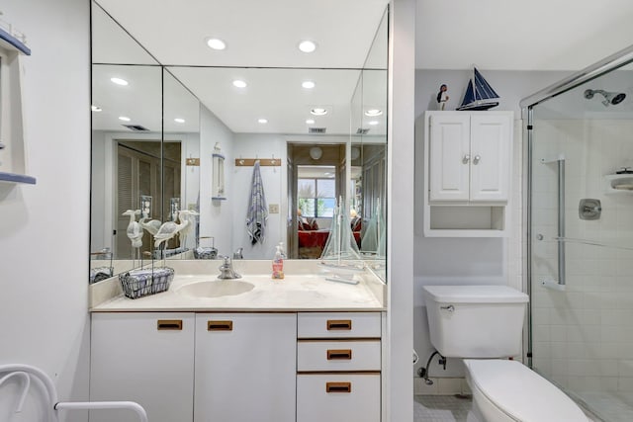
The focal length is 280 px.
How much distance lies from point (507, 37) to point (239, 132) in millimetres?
1806

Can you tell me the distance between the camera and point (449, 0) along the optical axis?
1.37m

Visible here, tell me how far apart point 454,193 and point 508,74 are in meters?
1.06

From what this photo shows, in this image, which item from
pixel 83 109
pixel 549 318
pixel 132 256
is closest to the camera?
pixel 83 109

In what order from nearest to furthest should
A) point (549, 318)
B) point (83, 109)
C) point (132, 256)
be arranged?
point (83, 109) < point (132, 256) < point (549, 318)

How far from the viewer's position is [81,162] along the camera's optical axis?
1294 millimetres

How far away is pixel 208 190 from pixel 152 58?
0.89 m

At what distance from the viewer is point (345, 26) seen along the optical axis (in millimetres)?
1427

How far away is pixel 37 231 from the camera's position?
106 centimetres

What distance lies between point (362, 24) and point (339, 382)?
5.89ft

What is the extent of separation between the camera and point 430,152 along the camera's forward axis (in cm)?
181

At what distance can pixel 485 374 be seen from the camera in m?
1.51

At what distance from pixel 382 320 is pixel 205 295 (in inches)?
44.0

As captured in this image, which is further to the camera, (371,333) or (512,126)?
(512,126)

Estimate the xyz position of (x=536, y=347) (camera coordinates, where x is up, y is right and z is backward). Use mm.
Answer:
(-971, 1566, -1960)

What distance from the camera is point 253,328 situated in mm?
1340

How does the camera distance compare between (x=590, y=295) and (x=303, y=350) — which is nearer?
(x=303, y=350)

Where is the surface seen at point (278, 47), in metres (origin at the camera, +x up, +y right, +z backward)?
(0.97, -0.23, -1.63)

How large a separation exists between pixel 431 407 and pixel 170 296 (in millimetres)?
1834

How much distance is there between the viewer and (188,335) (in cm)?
133

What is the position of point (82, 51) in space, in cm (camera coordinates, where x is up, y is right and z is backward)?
(75, -110, -129)

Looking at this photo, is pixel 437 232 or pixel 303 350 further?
pixel 437 232

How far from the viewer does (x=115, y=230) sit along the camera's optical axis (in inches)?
59.9
